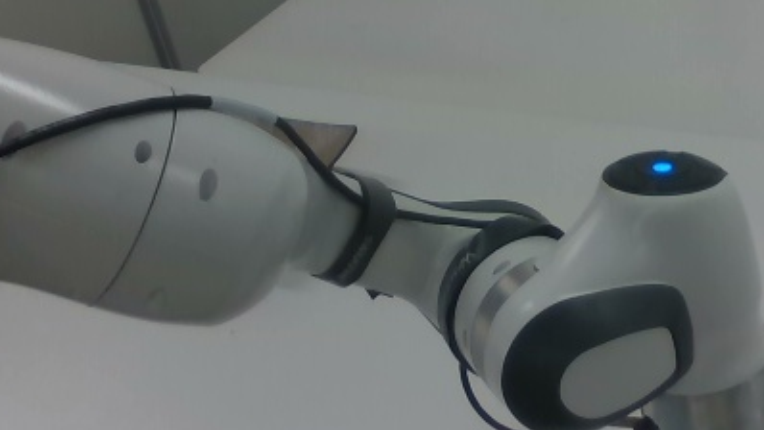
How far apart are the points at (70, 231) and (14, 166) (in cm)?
3.6
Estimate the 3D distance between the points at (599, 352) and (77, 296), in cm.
26.5
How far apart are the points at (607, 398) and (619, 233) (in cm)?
8.9
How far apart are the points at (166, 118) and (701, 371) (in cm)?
33.9
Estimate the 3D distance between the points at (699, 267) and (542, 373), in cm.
10.6
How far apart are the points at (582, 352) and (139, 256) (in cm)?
23.7
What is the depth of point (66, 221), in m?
0.492
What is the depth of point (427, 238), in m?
0.704
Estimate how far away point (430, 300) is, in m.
0.714
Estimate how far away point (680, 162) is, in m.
0.662
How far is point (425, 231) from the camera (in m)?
0.703
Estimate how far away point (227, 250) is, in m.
0.522
